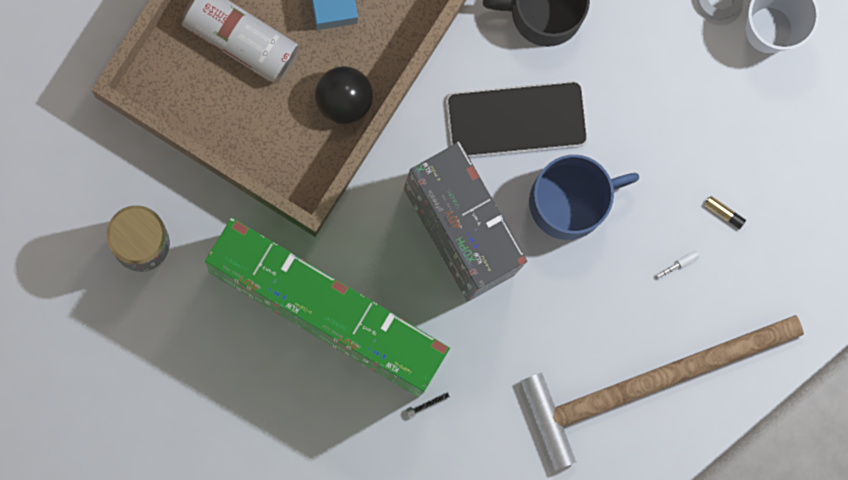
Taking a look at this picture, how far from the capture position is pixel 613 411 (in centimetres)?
368.5

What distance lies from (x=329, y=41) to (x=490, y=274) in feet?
1.309

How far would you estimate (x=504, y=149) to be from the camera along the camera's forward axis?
12.129 feet

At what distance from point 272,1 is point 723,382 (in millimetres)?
682

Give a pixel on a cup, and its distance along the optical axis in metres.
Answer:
(781, 24), 3.726 metres

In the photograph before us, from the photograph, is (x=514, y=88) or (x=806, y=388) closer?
(x=514, y=88)

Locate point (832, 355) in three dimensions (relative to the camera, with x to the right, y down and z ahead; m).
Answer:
(0.472, 0.133, 3.700)

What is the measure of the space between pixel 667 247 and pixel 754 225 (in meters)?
0.105

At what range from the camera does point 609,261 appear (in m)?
3.699

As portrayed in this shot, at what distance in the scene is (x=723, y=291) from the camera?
3701 mm

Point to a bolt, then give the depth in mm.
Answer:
(426, 405), 3668 mm

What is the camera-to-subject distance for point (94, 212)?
368.1 cm

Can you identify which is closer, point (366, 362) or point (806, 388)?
point (366, 362)

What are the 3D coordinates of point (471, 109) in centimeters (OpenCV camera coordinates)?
(5.5, -15.1, 369.9)

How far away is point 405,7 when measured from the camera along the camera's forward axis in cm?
371.2

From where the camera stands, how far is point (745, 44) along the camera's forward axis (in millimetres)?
3726

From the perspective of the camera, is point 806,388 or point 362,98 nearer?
point 362,98

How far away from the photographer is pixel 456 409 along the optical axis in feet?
12.067

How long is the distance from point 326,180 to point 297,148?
0.050 meters
